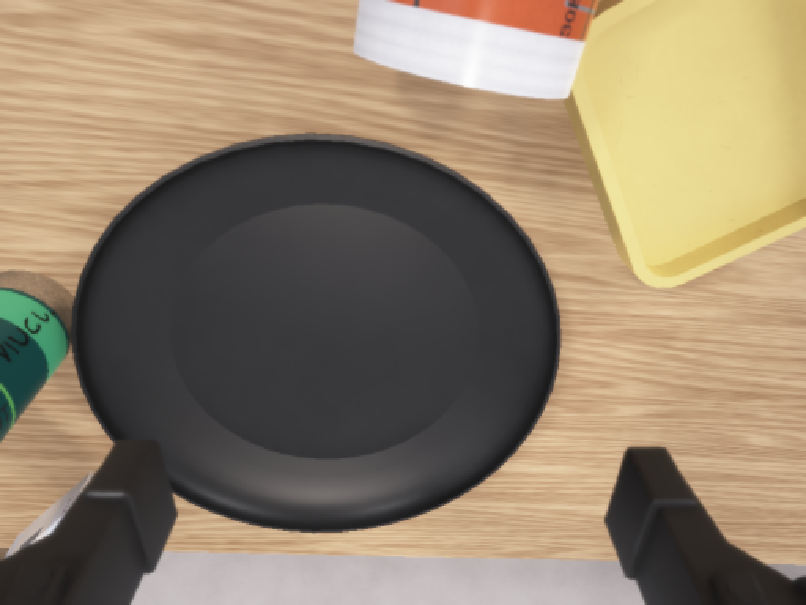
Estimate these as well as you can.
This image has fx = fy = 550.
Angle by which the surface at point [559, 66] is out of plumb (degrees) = 50
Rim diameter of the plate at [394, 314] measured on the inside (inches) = 7.9
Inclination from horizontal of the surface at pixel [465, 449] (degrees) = 29
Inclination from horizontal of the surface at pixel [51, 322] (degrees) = 90
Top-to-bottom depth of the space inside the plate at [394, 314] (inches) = 0.8
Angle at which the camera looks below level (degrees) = 60
